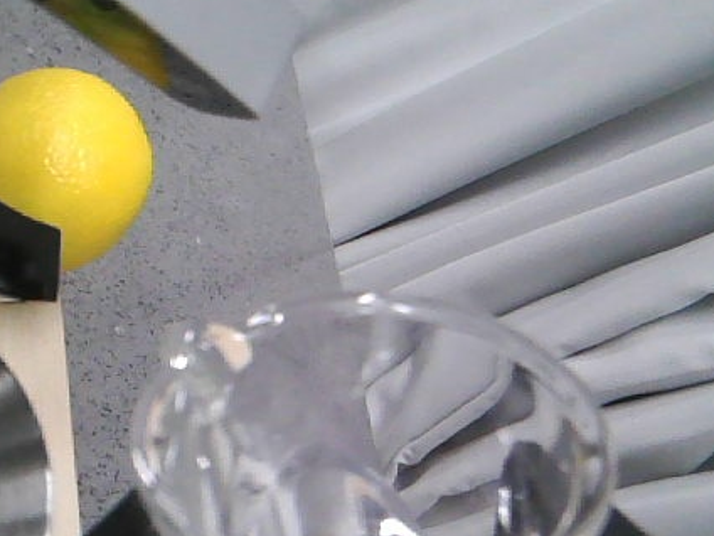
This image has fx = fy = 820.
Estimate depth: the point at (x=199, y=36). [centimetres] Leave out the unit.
11

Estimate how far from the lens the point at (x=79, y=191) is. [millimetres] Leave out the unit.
271

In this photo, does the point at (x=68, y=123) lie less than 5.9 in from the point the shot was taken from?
No.

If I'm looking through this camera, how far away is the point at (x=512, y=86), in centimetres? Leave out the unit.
63

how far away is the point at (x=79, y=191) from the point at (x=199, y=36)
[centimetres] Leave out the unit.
17

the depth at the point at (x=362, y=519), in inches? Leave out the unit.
4

